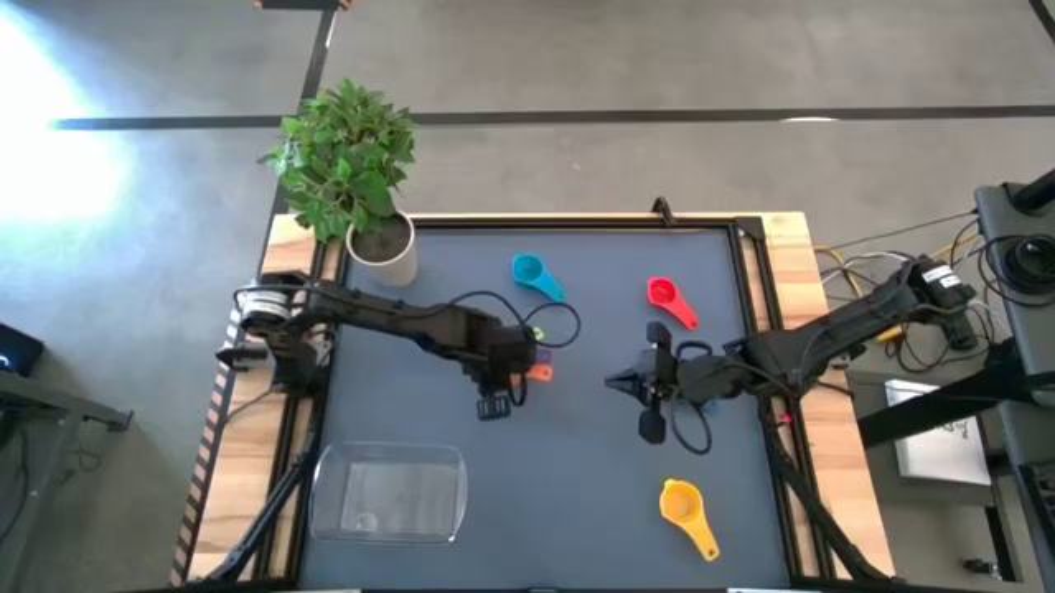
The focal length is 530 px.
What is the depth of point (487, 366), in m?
0.861
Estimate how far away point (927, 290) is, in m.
0.726
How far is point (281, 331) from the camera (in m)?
0.678
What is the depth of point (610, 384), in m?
0.837
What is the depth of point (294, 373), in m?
0.894
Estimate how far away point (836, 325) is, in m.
0.713
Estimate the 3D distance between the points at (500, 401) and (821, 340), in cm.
49.3
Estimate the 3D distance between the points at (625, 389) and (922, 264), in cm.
45.3
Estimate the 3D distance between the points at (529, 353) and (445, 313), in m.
0.144
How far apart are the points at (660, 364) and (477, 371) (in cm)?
29.8
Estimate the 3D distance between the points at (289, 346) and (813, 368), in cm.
84.5
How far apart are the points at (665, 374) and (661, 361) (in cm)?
1.9
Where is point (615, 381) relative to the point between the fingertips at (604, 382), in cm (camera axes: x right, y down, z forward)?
1.7, -0.4, -0.8
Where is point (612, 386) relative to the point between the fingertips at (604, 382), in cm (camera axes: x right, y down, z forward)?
1.0, 0.2, -1.9
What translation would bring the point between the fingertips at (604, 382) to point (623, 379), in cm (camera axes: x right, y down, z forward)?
2.9, -0.8, -1.4
